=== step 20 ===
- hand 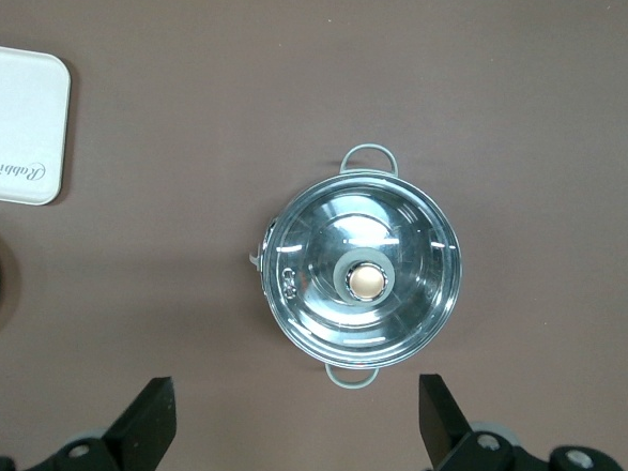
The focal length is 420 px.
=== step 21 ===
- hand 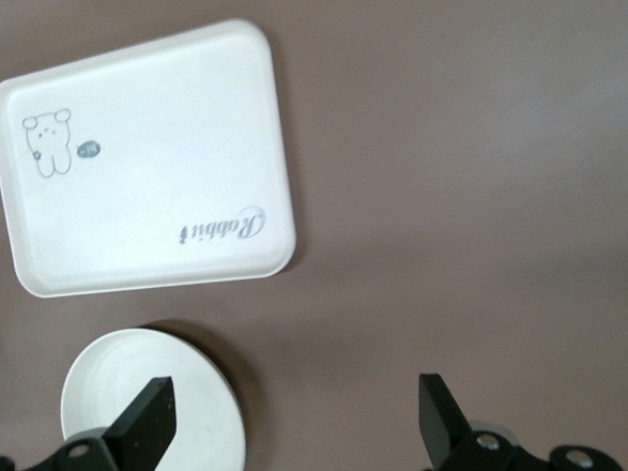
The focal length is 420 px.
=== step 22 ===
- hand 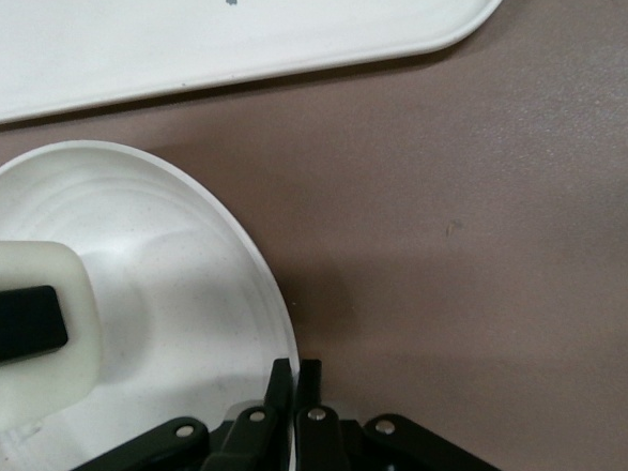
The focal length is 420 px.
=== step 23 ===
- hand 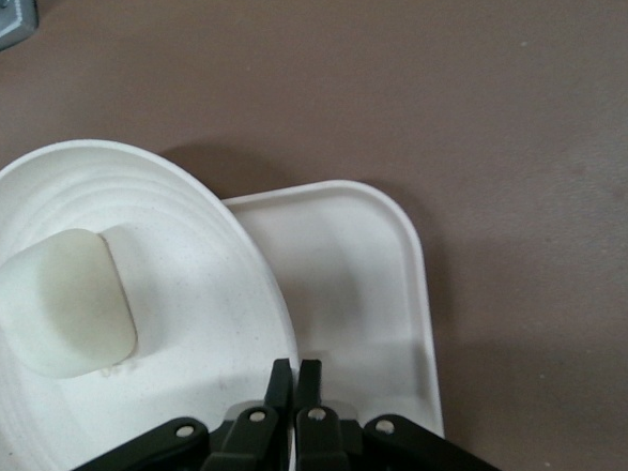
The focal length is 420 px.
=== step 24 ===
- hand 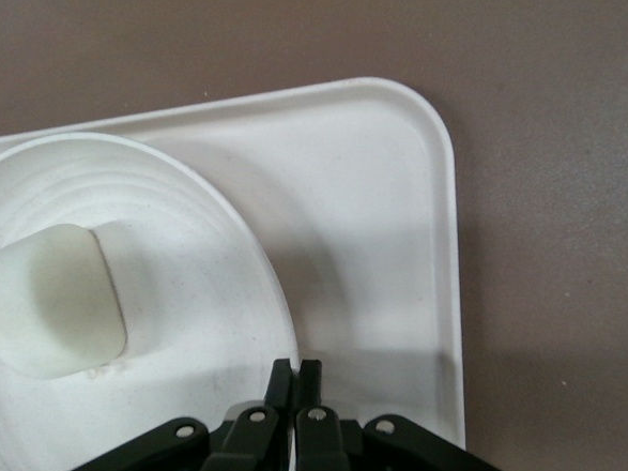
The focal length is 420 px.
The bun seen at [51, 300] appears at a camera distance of 17 cm.
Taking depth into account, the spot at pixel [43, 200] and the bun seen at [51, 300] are 5 cm apart.
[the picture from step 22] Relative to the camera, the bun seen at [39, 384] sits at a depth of 14 cm.
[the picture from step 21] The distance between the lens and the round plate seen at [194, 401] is 40 cm.
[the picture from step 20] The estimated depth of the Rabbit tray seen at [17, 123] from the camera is 62 cm.
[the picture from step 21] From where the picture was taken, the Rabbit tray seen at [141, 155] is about 39 cm away.
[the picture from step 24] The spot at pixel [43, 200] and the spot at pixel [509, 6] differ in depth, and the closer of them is the spot at pixel [509, 6].
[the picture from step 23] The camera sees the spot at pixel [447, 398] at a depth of 16 cm.
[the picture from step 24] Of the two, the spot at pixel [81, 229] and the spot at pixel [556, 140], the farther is the spot at pixel [81, 229].
